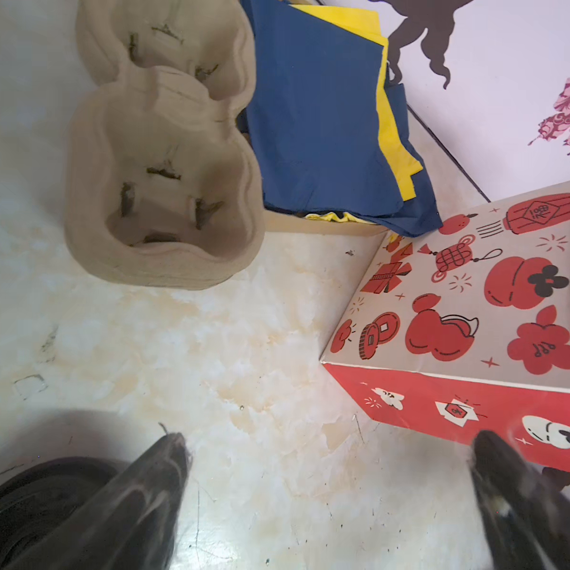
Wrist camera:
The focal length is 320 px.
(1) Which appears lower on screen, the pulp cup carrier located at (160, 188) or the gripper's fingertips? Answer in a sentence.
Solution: The gripper's fingertips are lower in the photo.
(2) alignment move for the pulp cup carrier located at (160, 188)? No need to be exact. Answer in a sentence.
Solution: Slide 4 inches to the left and 1 inch up.
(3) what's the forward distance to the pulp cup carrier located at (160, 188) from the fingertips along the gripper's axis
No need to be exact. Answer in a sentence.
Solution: I'd say 6 inches.
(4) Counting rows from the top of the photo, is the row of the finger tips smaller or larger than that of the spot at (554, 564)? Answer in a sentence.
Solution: The row number is smaller for the finger tips.
